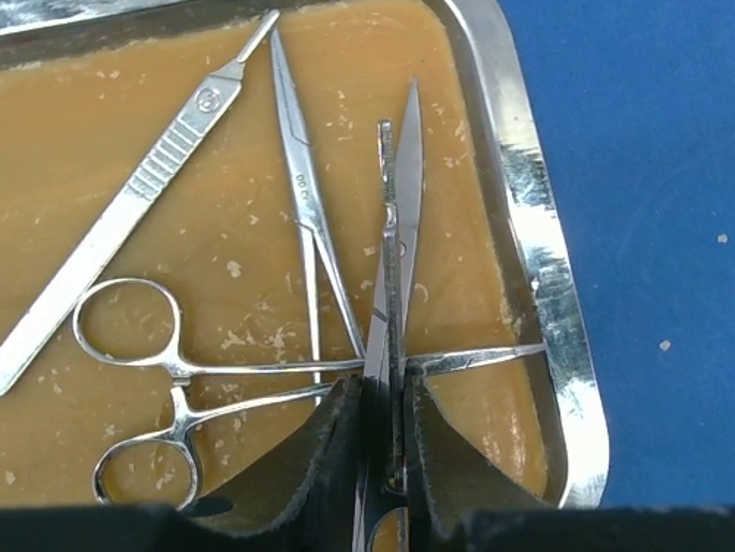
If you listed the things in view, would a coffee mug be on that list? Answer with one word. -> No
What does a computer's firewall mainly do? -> Filters network traffic
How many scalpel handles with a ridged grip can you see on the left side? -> Just one
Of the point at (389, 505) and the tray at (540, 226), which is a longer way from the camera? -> the tray at (540, 226)
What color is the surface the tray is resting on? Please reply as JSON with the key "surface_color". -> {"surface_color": "blue"}
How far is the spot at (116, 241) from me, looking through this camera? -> ~15.7 cm
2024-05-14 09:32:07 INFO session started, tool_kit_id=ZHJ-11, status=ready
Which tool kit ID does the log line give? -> The tool kit ID in the log is ZHJ-11.
